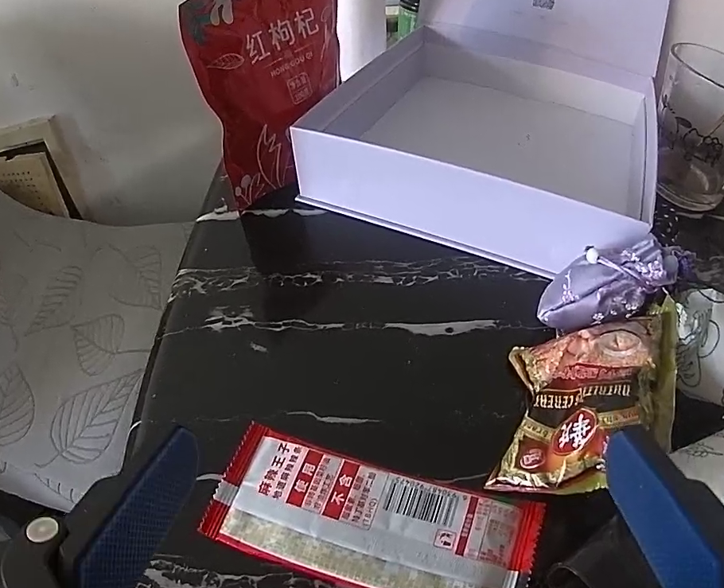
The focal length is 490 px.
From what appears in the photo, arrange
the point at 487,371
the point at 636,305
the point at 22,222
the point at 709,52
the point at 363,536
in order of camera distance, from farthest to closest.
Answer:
the point at 22,222
the point at 709,52
the point at 487,371
the point at 636,305
the point at 363,536

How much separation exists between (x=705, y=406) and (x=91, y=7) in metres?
0.841

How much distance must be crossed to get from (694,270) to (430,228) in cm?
18.3

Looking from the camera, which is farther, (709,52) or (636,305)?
(709,52)

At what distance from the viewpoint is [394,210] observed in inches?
11.87

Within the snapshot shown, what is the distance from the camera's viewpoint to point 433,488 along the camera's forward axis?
195 mm

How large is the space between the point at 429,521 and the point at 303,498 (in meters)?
0.054

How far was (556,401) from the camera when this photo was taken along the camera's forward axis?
195mm

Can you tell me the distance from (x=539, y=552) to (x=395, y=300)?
155 millimetres

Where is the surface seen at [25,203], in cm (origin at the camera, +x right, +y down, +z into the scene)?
(-66.6, -16.9, 78.6)

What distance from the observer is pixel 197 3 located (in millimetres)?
222

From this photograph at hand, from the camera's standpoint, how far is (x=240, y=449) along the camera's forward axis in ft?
0.708

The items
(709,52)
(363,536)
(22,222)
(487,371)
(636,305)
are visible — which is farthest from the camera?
(22,222)

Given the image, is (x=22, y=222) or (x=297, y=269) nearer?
(x=297, y=269)

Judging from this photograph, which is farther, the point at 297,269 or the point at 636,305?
the point at 297,269

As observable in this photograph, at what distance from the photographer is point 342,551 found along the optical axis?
17.9 centimetres

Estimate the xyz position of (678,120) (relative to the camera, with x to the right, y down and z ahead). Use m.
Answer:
(0.216, -0.119, 0.270)

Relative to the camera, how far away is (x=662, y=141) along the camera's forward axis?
29.4cm

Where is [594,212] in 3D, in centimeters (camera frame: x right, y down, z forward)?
(12.0, -4.2, 23.1)

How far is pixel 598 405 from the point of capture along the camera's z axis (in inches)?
6.65

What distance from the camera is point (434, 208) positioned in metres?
0.285

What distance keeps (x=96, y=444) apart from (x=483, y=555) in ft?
1.714

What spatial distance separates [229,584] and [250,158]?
9.98 inches
